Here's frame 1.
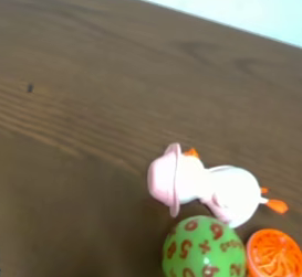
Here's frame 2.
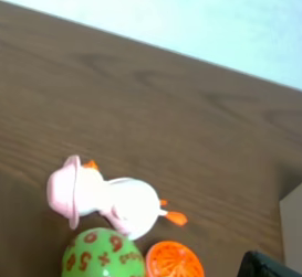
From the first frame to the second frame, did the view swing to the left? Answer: no
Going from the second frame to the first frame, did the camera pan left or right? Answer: left
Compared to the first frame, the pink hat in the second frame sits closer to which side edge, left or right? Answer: left
